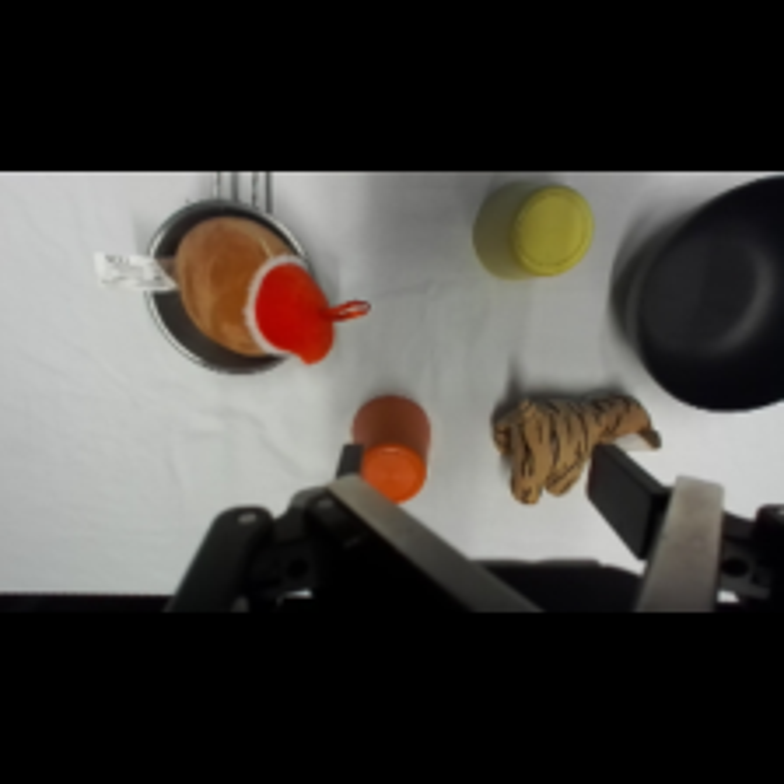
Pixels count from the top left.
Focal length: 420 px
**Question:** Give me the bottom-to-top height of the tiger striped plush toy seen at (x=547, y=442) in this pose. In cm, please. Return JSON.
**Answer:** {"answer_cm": 6.3}

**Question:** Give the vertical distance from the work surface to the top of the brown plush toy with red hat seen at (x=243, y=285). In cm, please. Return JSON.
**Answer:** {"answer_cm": 8.8}

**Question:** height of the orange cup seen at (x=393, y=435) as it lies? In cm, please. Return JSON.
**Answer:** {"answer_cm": 8.5}

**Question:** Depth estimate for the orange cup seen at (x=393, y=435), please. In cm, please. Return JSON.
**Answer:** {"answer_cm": 34.8}

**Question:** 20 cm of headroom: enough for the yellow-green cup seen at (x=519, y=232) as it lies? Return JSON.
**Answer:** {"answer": true}

